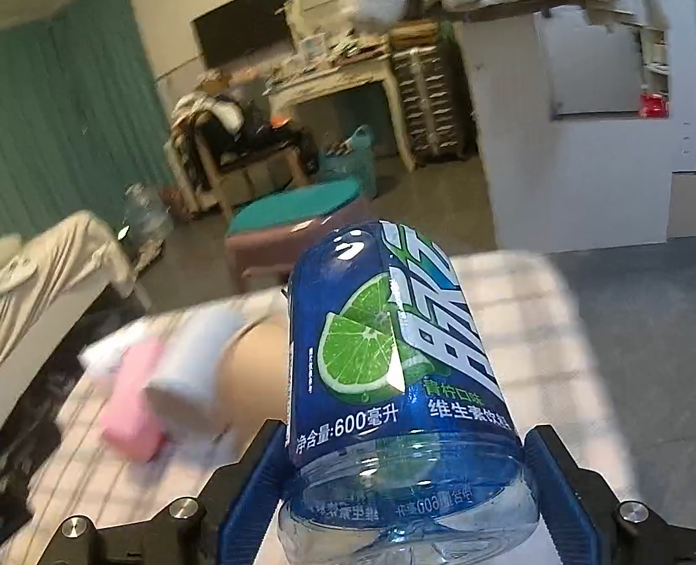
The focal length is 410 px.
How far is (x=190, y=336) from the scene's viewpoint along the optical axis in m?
0.313

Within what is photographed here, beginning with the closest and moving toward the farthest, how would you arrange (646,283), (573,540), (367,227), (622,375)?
(573,540) < (367,227) < (622,375) < (646,283)

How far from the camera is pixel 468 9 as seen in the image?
73.0 centimetres

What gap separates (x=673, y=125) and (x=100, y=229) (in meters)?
2.239

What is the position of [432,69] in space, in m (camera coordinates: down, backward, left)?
(-1.168, -1.963, -0.414)

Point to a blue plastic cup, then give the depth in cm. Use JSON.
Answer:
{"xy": [401, 406], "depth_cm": 8.7}

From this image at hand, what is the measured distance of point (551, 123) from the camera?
988mm

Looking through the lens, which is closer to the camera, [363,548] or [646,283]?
[363,548]

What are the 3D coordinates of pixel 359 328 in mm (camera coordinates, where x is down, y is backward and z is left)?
(12, -108, -3)

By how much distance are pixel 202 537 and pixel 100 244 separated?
192.4 centimetres

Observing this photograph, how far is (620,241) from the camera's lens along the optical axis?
1131mm

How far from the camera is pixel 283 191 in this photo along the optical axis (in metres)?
2.696

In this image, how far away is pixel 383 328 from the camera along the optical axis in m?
0.105

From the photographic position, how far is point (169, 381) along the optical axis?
0.885 ft

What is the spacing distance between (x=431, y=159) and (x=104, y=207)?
2.919 metres

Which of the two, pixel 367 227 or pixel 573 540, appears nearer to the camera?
pixel 573 540

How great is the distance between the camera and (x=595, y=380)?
8.93 inches

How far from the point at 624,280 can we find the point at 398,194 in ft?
4.156
